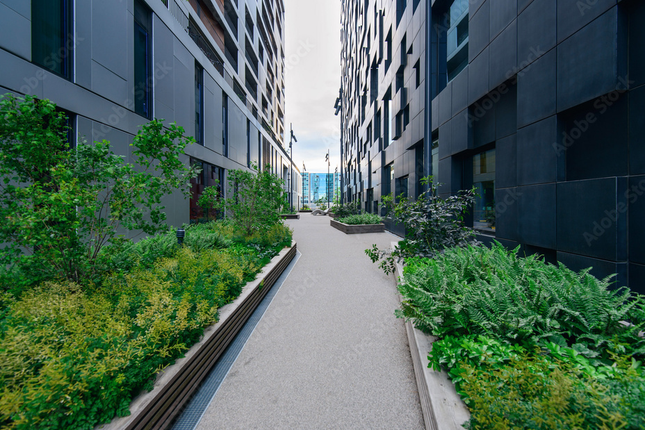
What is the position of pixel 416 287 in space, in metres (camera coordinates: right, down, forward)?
(1.28, 1.00, 3.78)

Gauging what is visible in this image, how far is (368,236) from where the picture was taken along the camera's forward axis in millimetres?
17113

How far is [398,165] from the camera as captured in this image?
55.0 feet

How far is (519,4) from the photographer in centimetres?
654

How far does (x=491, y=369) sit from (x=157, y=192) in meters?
5.02

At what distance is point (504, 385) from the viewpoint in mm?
2078

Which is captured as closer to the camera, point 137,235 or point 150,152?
point 150,152

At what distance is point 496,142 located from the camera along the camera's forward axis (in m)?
7.72

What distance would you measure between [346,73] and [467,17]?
35.1 meters

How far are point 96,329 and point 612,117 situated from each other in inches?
311

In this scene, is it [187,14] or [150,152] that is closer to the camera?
[150,152]

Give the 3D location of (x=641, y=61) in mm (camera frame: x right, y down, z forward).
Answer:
(4798, -2313, 4328)

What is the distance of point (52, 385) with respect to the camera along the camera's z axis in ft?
6.20

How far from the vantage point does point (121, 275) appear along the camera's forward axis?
4.13 m

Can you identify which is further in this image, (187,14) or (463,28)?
(187,14)

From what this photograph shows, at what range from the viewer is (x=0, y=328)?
2.58m

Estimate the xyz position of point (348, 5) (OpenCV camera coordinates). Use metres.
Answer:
(3.48, -28.81, 38.21)

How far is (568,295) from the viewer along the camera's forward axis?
300 cm

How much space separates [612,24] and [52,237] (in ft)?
29.0

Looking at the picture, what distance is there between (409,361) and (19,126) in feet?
19.8

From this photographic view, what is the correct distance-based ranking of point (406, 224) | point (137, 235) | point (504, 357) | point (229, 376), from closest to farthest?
point (504, 357) → point (229, 376) → point (406, 224) → point (137, 235)

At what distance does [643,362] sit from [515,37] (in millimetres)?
7128

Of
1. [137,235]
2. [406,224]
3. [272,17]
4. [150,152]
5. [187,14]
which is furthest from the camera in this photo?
[272,17]
